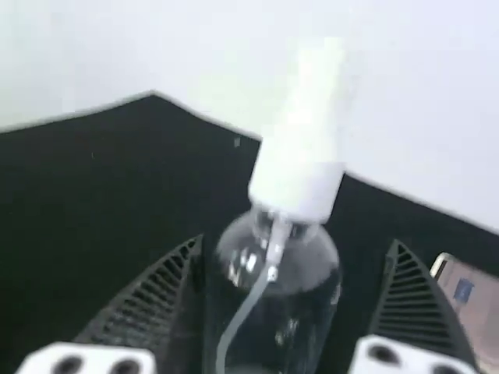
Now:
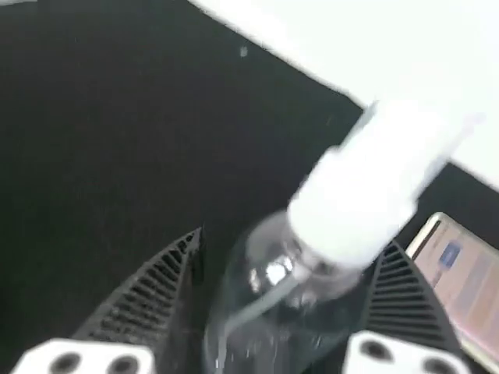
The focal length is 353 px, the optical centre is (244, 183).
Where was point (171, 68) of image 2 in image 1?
[174, 160]
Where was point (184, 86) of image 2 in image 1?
[186, 173]
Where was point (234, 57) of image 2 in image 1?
[228, 147]
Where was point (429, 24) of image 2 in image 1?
[392, 99]
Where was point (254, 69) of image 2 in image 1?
[248, 155]
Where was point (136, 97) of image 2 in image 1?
[144, 185]
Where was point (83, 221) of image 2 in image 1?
[97, 291]
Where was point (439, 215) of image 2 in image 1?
[444, 255]
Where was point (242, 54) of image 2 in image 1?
[236, 145]
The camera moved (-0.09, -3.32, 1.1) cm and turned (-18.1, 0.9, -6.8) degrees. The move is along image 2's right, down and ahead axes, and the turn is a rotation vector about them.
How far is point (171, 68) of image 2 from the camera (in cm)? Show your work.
In image 1: (174, 160)
Lens distortion: small
Without the rotation = (174, 160) rotated by (18.1, -0.9, 6.8) degrees = (173, 32)
Parallax in y = 32 - 68 = -36 px
Pixels from centre = 32 - 183 = -151 px
Depth = (focal length * move down - pixels from centre * move ahead) / parallax = (353 * (-3.32) - (-151) * 1.1) / (-36) = (-1171.96 - (-166.1)) / (-36) = -1005.86 / (-36) = 27.9 cm
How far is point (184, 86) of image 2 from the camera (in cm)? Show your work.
In image 1: (186, 173)
Lens distortion: small
Without the rotation = (186, 173) rotated by (18.1, -0.9, 6.8) degrees = (185, 49)
Parallax in y = 49 - 86 = -37 px
Pixels from centre = 49 - 183 = -134 px
Depth = (focal length * move down - pixels from centre * move ahead) / parallax = (353 * (-3.32) - (-134) * 1.1) / (-37) = (-1171.96 - (-147.4)) / (-37) = -1024.56 / (-37) = 27.7 cm
